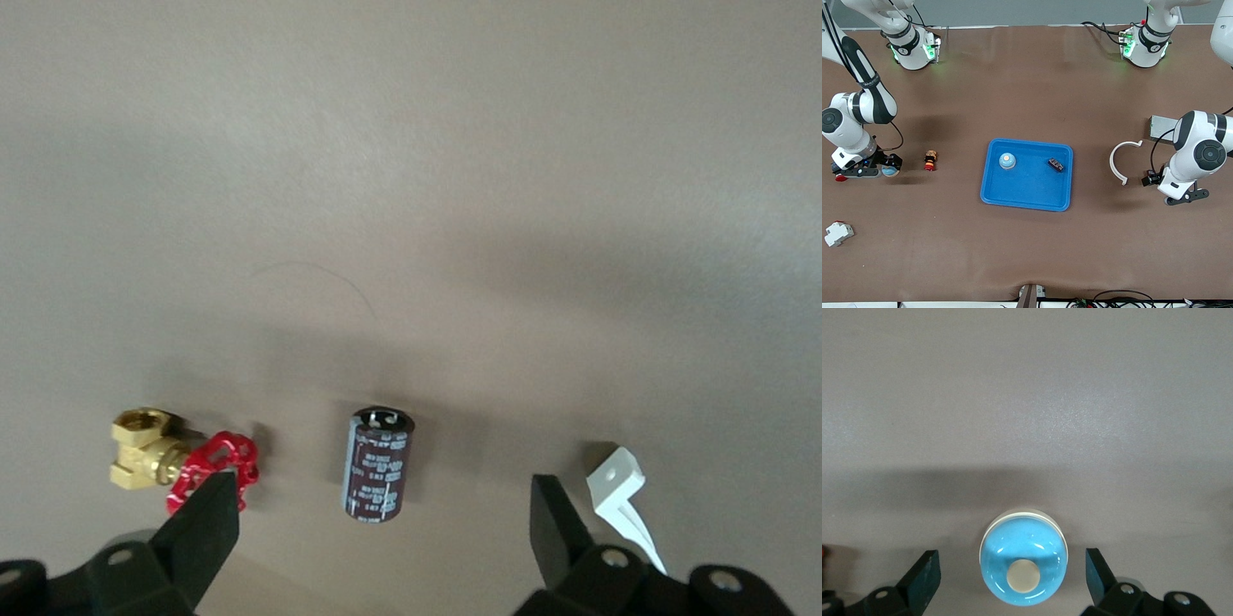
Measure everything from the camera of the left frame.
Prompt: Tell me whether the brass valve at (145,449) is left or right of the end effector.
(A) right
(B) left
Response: B

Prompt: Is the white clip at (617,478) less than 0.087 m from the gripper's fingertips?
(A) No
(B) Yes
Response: A

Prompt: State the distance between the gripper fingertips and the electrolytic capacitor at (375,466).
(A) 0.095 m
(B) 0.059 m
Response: B

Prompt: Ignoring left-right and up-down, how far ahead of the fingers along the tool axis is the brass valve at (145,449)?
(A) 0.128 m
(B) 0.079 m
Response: B

